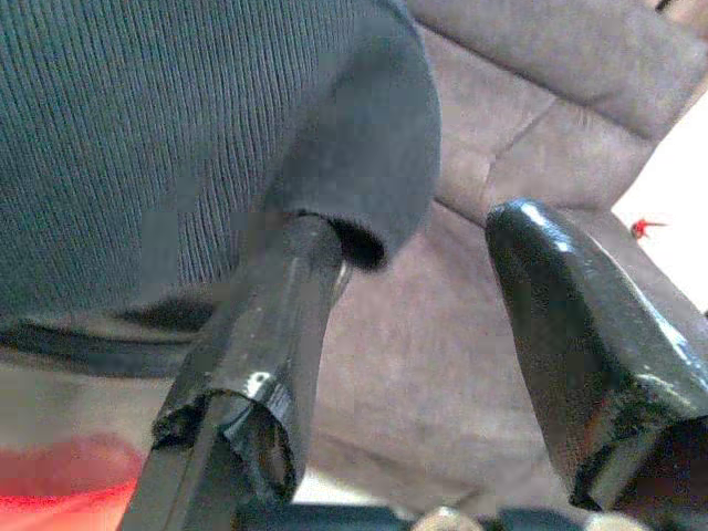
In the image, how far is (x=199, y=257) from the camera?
3.72 inches

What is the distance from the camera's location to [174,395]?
6.1 cm

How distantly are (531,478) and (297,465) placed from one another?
73.4 cm

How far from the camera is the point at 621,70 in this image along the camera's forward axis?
2.980 feet

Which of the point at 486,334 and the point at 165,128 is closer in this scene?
the point at 165,128

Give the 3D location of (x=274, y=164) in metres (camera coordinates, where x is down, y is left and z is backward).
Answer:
(-0.020, 0.017, -0.093)

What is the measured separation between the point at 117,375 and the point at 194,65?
0.127m

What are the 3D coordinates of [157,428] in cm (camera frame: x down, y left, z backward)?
(2.3, 2.7, -6.0)

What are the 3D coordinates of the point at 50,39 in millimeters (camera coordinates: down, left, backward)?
(-33, 46, -67)

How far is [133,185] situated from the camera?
78mm

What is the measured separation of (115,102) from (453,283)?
2.170 ft

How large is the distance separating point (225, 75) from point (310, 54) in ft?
0.059

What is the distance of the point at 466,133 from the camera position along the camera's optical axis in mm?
911

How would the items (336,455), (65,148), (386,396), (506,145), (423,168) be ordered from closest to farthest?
(65,148) < (423,168) < (386,396) < (336,455) < (506,145)

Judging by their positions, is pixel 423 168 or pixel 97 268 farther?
pixel 423 168

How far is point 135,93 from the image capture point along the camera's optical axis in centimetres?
7.5

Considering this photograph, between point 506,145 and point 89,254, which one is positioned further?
point 506,145

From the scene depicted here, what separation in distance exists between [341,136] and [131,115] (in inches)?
1.76

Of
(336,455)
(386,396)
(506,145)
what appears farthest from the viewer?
(506,145)

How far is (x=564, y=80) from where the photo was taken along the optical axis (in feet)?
3.018

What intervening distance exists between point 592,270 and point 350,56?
6.6 cm

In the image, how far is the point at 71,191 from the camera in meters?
0.074

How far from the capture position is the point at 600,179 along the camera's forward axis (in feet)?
3.131
